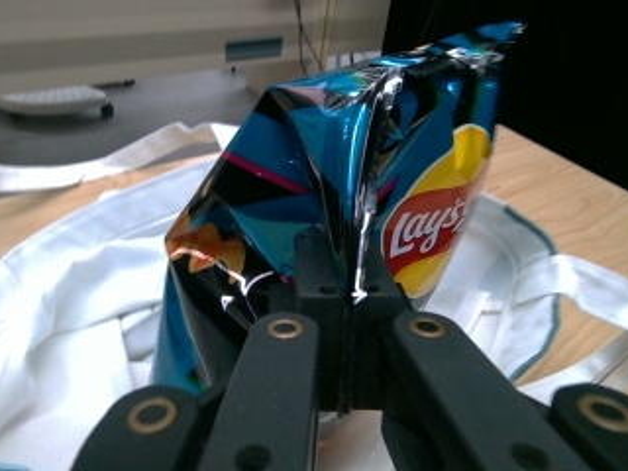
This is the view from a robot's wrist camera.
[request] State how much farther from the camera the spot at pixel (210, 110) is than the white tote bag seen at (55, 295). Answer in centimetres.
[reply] About 151.4 centimeters
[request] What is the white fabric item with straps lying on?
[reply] The white fabric item is lying on the wooden table.
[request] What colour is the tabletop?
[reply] The tabletop is a light wood brown.
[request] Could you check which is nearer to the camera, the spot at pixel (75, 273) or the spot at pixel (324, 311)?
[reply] The spot at pixel (324, 311)
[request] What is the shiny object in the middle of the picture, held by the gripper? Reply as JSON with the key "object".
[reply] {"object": "bag of Lay's chips"}
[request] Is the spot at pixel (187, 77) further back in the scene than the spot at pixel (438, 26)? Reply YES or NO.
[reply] YES
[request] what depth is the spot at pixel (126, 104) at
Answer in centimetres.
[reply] About 170.4 centimeters
